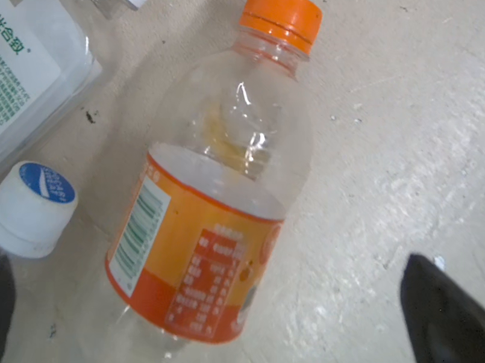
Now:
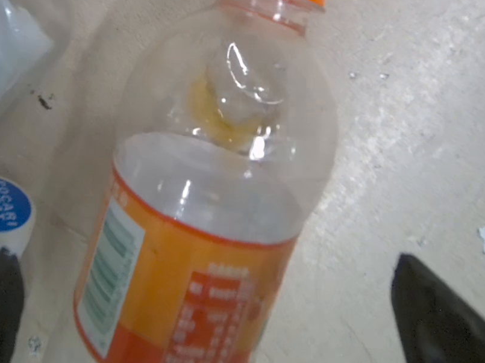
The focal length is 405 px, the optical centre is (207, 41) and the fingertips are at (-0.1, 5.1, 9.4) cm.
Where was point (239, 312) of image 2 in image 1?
[233, 268]
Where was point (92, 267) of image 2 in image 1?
[124, 231]
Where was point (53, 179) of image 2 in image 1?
[89, 180]
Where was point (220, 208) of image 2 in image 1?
[224, 189]
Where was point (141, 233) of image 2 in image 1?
[168, 199]
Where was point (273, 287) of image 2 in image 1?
[261, 260]
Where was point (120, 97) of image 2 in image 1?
[153, 113]
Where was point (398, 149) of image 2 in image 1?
[367, 181]
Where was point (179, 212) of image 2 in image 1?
[196, 185]
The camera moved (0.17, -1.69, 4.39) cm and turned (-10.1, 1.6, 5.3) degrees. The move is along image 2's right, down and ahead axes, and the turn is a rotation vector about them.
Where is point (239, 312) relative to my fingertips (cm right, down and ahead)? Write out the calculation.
In image 1: (233, 268)
Lens distortion: small
Without the rotation = (233, 268) rotated by (10.1, -1.6, -5.3) degrees = (236, 179)
Shift in y = 179 − 312 = -133 px
Pixels from centre = 179 − 41 = 138 px
Depth = (focal length × move down − pixels from centre × move ahead) / shift = (405 × (-1.69) − 138 × 4.39) / (-133) = (-684.45 − 605.82) / (-133) = -1290.27 / (-133) = 9.7 cm
Right of the camera ≈ 0.8 cm
Down from the camera ≈ 6.1 cm
From the fingertips = (right, down, depth) − fingertips = (0.8, 6.1, 9.7) − (-0.1, 5.1, 9.4) = (0.9, 1.0, 0.3) cm
If I closed now, would that point be between the fingertips? maybe
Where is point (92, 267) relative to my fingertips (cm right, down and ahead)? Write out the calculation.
In image 1: (124, 231)
Lens distortion: small
Without the rotation = (124, 231) rotated by (10.1, -1.6, -5.3) degrees = (132, 157)
Shift in y = 157 − 267 = -110 px
Pixels from centre = 157 − 41 = 116 px
Depth = (focal length × move down − pixels from centre × move ahead) / shift = (405 × (-1.69) − 116 × 4.39) / (-110) = (-684.45 − 509.24) / (-110) = -1193.69 / (-110) = 10.9 cm
Right of the camera ≈ -3.0 cm
Down from the camera ≈ 5.7 cm
From the fingertips = (right, down, depth) − fingertips = (-3.0, 5.7, 10.9) − (-0.1, 5.1, 9.4) = (-2.9, 0.6, 1.5) cm
If I closed now, would that point be between the fingertips? maybe
